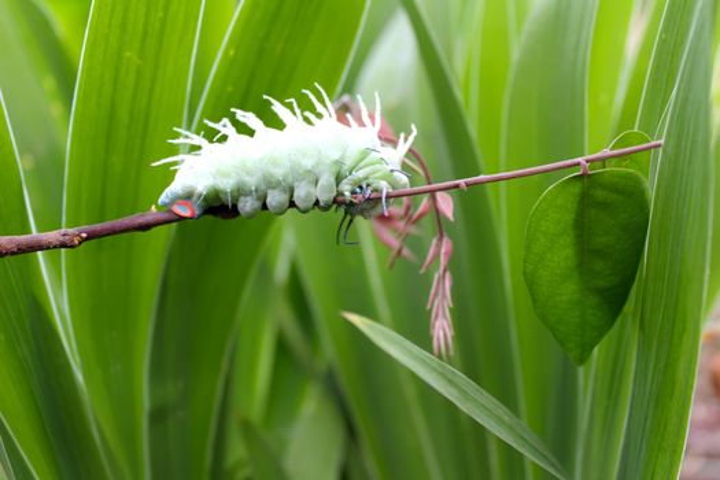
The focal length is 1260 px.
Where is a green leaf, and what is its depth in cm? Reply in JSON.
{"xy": [586, 254], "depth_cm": 38.6}
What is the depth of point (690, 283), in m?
0.38
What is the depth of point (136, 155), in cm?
44.1
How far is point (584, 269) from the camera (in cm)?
38.9
